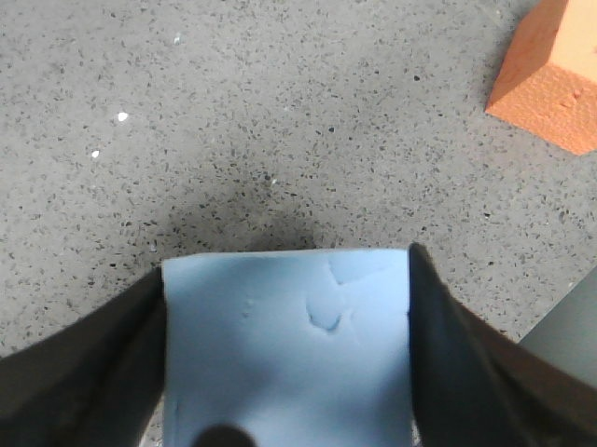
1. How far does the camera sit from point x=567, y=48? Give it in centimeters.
20 centimeters
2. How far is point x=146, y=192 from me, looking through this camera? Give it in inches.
9 inches
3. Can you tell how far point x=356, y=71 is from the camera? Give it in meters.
0.26 meters
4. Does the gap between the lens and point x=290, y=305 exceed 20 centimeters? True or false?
false
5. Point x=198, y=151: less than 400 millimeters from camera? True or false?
true
